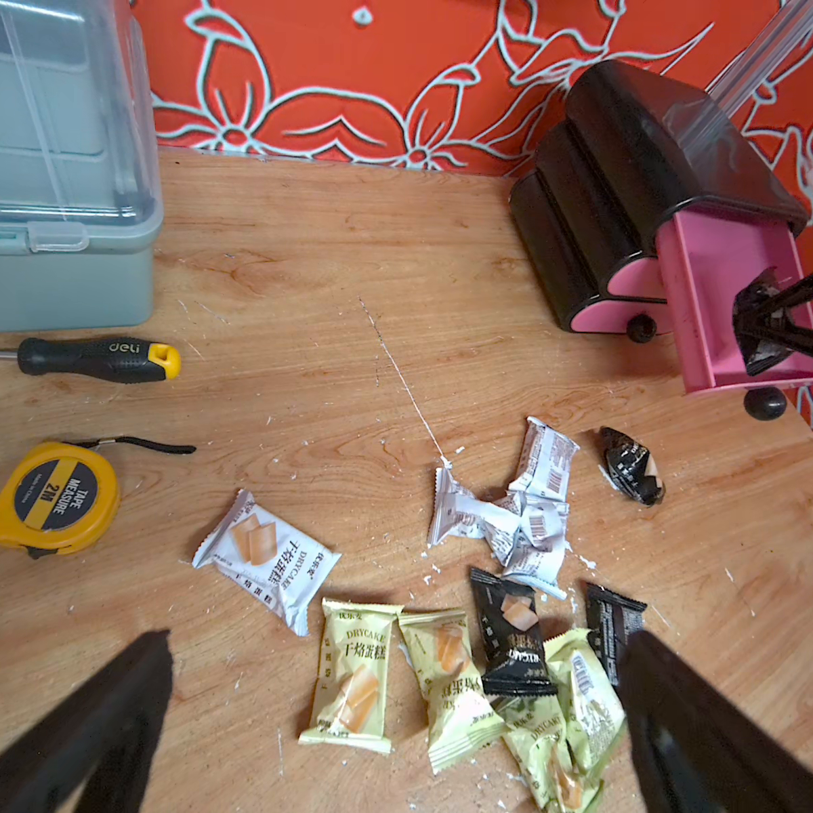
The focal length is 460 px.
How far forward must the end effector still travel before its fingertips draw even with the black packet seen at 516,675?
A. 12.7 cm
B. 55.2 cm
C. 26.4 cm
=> A
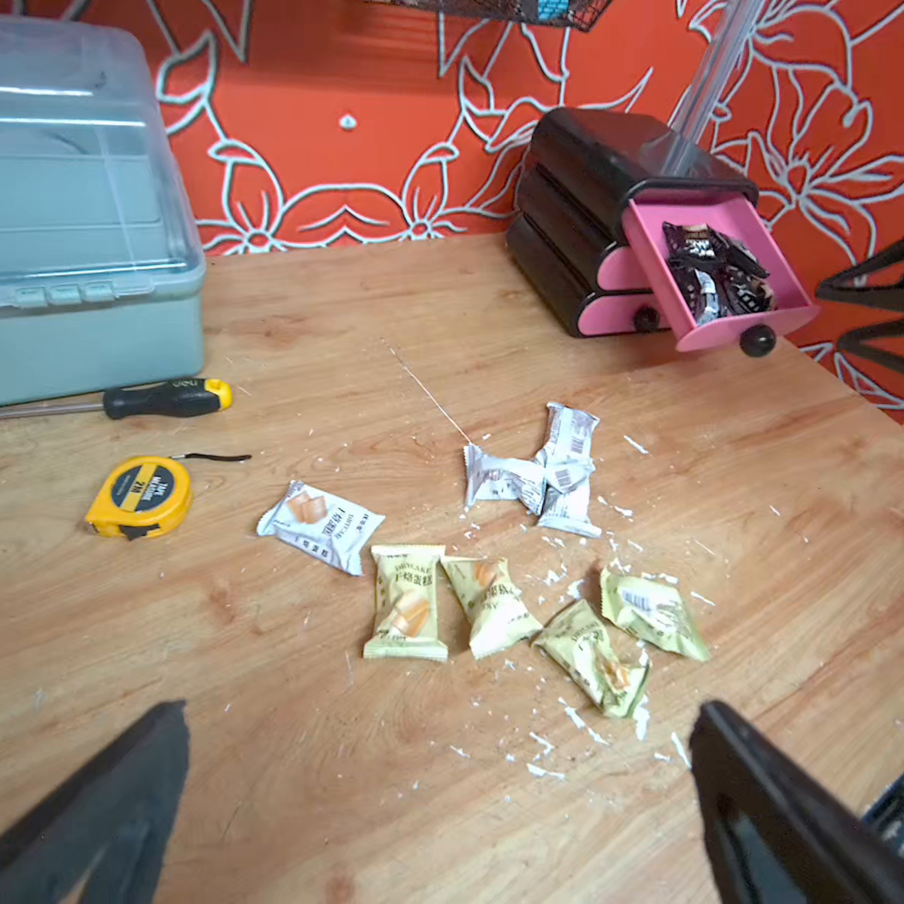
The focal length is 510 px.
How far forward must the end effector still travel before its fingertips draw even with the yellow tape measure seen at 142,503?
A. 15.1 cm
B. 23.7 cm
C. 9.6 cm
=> B
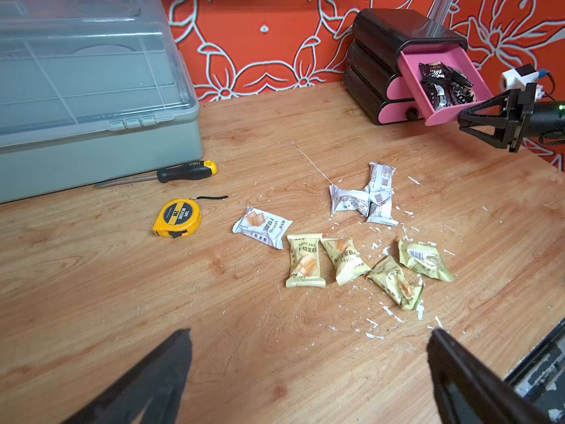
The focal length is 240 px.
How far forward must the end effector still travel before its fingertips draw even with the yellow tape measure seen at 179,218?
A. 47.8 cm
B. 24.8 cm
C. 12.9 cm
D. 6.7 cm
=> B
